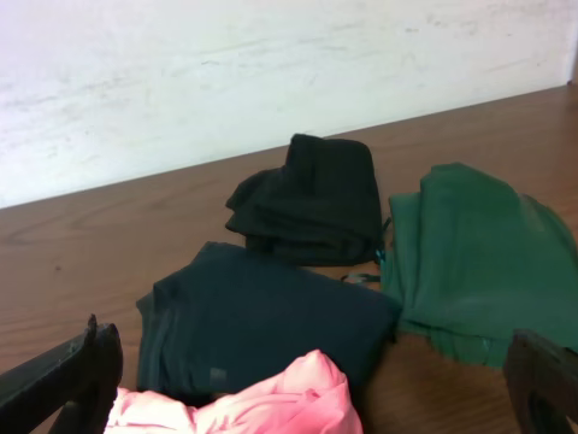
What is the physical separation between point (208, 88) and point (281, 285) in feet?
1.23

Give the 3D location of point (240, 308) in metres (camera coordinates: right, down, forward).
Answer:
(-0.037, 0.070, 0.302)

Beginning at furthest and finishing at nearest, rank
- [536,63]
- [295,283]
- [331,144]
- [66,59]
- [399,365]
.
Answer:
[536,63], [66,59], [331,144], [295,283], [399,365]

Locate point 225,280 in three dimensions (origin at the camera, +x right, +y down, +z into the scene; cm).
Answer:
(-5.2, 5.2, 32.8)

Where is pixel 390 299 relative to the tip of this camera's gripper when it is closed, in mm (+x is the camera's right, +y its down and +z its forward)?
(68, 25, 182)

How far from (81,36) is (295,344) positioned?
19.60 inches

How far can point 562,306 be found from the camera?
0.24 meters

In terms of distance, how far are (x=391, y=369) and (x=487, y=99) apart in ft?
1.75

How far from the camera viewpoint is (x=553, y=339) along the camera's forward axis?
0.23 metres

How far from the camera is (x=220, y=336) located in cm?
28.9

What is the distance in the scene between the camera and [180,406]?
23.2 cm

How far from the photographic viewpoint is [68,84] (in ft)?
1.81

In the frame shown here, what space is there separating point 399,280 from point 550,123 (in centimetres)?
40.4

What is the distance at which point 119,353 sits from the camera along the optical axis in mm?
100

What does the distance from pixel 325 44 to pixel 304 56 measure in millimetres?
35

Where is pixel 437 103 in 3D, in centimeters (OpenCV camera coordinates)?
(24.3, -18.5, 62.1)

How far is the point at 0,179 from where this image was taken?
609mm

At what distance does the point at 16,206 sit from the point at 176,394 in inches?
19.93

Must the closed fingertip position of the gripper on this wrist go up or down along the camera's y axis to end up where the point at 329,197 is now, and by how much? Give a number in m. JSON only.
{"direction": "up", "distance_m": 0.053}

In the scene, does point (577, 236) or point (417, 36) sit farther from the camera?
point (417, 36)

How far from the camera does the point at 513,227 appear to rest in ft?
0.89

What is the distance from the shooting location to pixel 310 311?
0.28 m

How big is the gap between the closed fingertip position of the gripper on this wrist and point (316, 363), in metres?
0.14

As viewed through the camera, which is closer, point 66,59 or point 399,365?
point 399,365

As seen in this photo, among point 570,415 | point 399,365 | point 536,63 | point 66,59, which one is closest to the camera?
point 570,415

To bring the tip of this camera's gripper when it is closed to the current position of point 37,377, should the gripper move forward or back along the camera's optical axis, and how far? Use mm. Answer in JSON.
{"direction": "back", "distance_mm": 23}

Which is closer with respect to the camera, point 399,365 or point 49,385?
point 49,385
